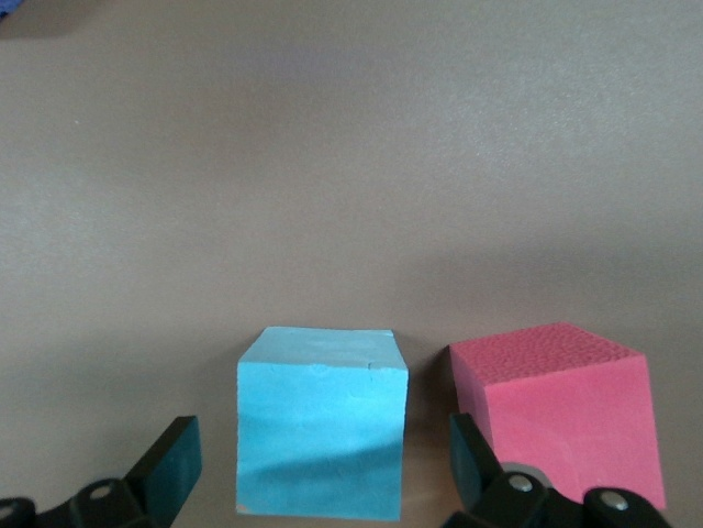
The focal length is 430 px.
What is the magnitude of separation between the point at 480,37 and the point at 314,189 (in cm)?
10.7

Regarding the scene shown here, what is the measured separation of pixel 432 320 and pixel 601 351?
0.074 metres

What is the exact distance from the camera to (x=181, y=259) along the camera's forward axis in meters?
0.207

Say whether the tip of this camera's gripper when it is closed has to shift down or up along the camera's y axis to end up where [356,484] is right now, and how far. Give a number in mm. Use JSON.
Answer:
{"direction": "down", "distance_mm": 20}

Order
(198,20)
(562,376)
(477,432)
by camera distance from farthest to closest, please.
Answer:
(198,20) → (562,376) → (477,432)

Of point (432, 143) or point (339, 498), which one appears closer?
point (339, 498)

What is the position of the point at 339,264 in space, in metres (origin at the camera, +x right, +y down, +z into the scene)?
(-0.007, -0.001, 0.207)

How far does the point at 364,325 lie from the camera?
0.209 m

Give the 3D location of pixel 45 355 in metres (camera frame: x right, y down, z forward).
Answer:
(-0.154, 0.045, 0.210)

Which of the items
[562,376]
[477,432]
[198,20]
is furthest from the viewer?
[198,20]

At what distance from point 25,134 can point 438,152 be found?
19.9cm

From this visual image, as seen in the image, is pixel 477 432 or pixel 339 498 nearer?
pixel 477 432

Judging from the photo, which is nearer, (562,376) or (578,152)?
(562,376)

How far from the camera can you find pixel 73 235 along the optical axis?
207mm

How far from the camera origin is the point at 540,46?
20.0 centimetres

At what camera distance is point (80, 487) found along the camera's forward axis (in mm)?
215

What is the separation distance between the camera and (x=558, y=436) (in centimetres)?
15.4

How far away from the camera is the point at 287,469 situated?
0.505 ft

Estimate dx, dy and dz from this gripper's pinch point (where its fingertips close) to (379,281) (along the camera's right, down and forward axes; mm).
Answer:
(23, -52, 44)

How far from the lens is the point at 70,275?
8.18 inches

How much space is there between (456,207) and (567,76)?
0.267ft

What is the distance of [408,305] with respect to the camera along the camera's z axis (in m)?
0.209

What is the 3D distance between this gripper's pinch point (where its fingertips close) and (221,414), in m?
0.075

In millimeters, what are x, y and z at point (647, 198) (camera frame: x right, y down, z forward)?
(143, -33, 204)

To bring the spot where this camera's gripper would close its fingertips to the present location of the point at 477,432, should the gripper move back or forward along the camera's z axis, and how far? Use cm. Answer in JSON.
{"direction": "back", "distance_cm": 3.0}

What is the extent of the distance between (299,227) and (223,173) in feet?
0.147
